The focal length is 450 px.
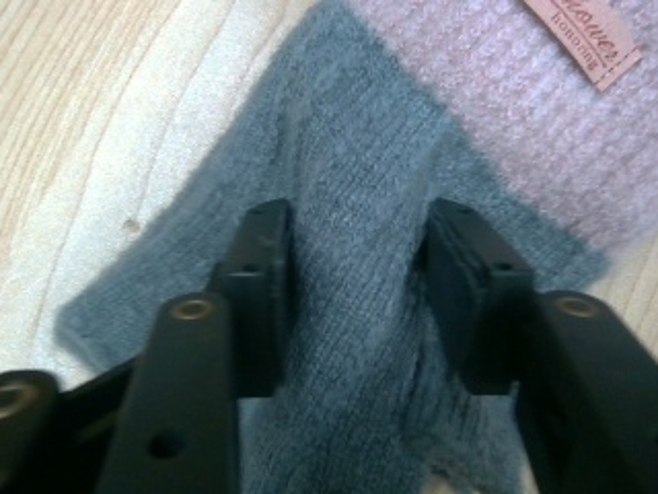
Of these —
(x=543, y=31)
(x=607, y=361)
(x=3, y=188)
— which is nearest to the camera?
(x=607, y=361)

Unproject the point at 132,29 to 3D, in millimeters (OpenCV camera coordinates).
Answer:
(-55, -61, 123)

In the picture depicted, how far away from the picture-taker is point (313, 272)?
83 millimetres

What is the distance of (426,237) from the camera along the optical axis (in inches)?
3.38

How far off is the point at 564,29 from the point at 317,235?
5.8 centimetres

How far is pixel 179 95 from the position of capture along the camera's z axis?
12.1cm

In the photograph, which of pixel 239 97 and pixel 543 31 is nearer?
pixel 543 31

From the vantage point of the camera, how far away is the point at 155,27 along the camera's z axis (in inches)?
4.86

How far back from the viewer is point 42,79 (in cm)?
12.1

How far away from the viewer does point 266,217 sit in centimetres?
8.2

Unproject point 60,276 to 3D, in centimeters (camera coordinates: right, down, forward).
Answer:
(-7.0, 0.8, 11.4)

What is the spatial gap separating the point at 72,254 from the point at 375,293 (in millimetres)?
83

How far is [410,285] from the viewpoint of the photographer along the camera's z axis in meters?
0.084

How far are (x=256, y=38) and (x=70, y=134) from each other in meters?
0.057

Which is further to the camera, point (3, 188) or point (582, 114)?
point (3, 188)

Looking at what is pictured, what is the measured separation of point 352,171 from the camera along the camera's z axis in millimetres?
85

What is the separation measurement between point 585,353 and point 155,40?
0.127 metres

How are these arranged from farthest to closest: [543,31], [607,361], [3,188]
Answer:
1. [3,188]
2. [543,31]
3. [607,361]

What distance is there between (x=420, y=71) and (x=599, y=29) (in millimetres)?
37

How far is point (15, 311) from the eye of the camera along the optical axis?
11.3 cm

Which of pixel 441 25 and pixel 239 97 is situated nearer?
pixel 441 25

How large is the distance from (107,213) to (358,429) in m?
0.085

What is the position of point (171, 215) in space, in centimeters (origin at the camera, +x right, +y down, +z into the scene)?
(-4.1, -0.8, 11.5)
